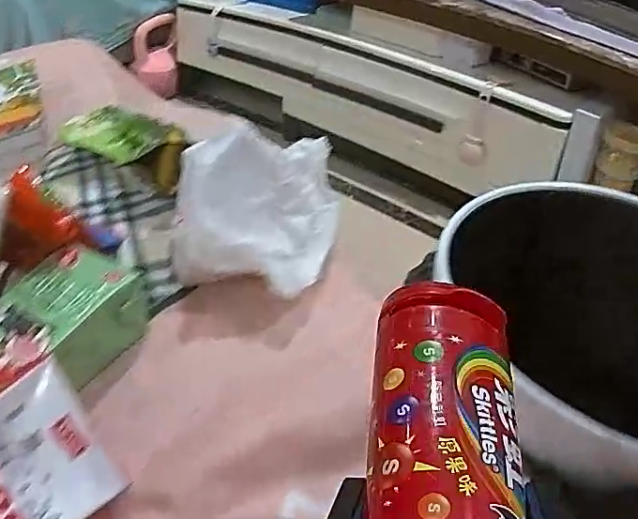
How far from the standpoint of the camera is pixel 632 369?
0.331m

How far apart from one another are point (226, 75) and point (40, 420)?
4.835ft

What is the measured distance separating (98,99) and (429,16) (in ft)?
2.676

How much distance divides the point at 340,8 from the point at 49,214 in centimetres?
124.9

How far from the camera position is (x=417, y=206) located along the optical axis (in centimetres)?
123.8

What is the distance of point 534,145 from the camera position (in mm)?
1020

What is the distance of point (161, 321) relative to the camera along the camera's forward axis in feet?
0.819

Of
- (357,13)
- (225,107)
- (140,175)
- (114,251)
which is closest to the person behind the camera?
(114,251)

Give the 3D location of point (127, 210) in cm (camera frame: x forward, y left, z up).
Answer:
(31.7, 11.0, 3.0)

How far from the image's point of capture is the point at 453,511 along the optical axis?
0.087m

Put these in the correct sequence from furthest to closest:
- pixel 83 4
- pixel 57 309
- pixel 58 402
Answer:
pixel 83 4 → pixel 57 309 → pixel 58 402

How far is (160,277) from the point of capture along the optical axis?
273 mm

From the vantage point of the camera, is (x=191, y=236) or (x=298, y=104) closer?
(x=191, y=236)

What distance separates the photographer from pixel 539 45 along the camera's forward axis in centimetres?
94.9

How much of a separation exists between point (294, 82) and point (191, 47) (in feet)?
1.340

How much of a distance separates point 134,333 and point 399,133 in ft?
3.446

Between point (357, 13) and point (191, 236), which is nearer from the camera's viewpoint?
point (191, 236)

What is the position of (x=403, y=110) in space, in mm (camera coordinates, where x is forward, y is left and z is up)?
(1178, -166, 314)

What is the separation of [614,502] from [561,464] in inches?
0.96

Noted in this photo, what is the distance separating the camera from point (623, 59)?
875 mm

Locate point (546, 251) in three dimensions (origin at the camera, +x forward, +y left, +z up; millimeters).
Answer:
(328, -134, 7)

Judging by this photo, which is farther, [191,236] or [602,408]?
[602,408]

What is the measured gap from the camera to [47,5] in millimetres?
1300
